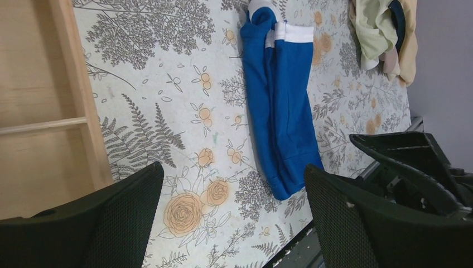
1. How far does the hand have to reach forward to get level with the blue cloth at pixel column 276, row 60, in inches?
Estimated 6.1 inches.
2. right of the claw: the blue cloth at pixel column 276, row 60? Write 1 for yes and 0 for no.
1
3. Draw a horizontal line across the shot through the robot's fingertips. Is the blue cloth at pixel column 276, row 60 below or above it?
The blue cloth at pixel column 276, row 60 appears above the robot's fingertips in the shot.
